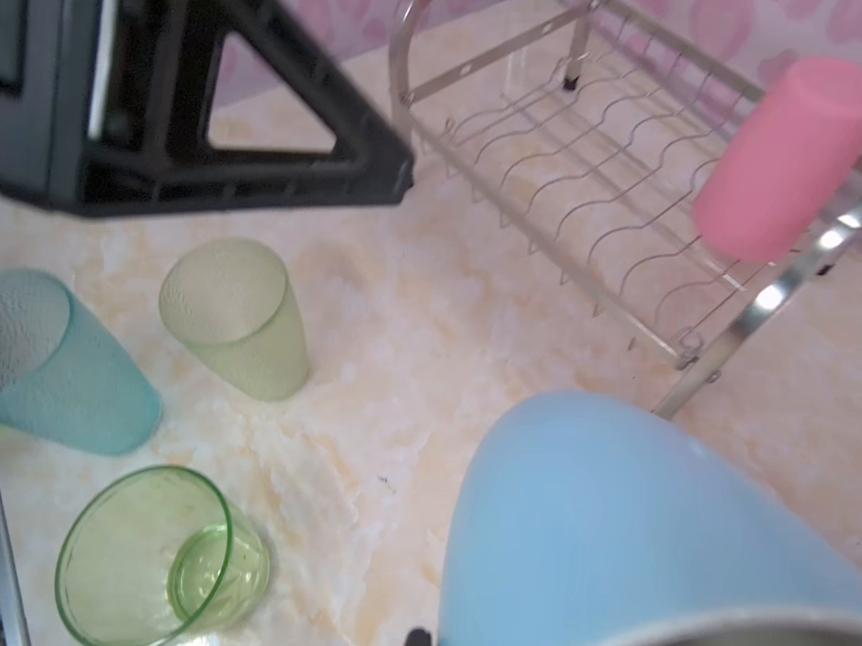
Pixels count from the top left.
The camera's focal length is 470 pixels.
With a barrier placed midway between the pink cup @ <781, 172> and the green cup @ <165, 557>, which side of it in the image, right or left, would the arm reach to grab the green cup @ <165, 557>? left
If the green cup @ <165, 557> slid into the pink cup @ <781, 172>, which way would the pink cup @ <781, 172> get knocked from the camera's view, left or right? right
Which thirds line would the rack @ <589, 151> have to cross the centre of the frame to reach: right or left? left
